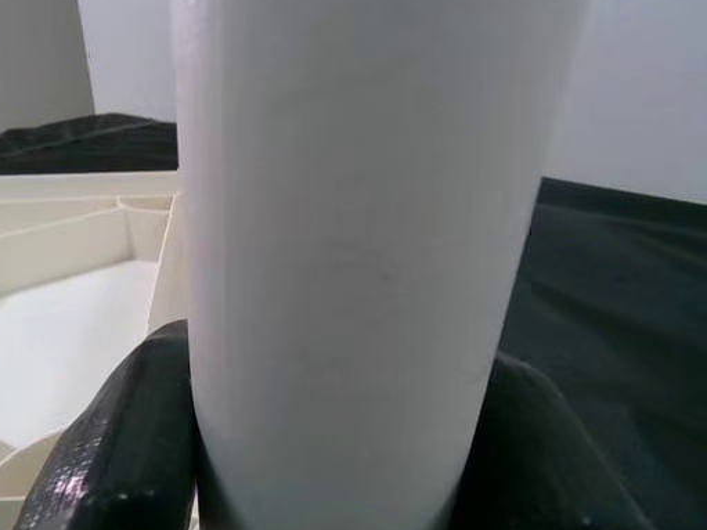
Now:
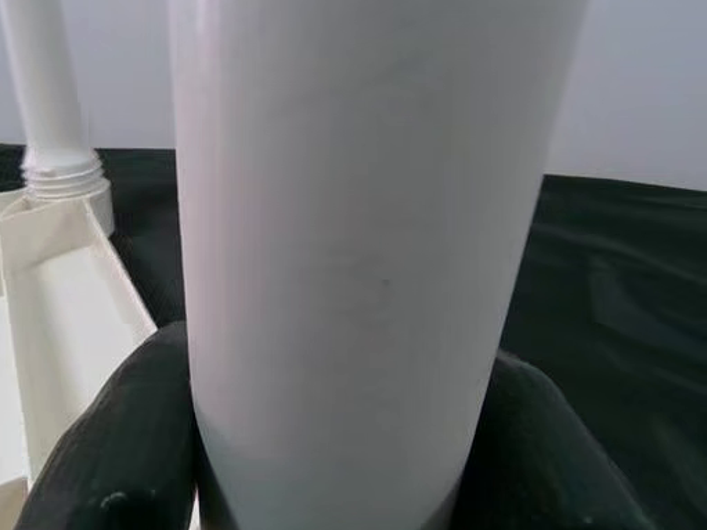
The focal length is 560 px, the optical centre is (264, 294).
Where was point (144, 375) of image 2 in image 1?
on the gripper
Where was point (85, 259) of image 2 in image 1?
hidden
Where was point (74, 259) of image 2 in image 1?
hidden
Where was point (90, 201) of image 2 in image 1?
hidden
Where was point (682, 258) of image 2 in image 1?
out of view
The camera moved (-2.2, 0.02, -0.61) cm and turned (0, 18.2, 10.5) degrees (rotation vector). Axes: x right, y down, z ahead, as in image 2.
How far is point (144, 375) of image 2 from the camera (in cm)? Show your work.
In image 1: it moves with the camera, so can't triangulate
Depth by eye ≈ 7.1 cm
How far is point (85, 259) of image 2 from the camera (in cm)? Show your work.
In image 1: hidden, so can't triangulate
Depth by eye ≈ 36.4 cm
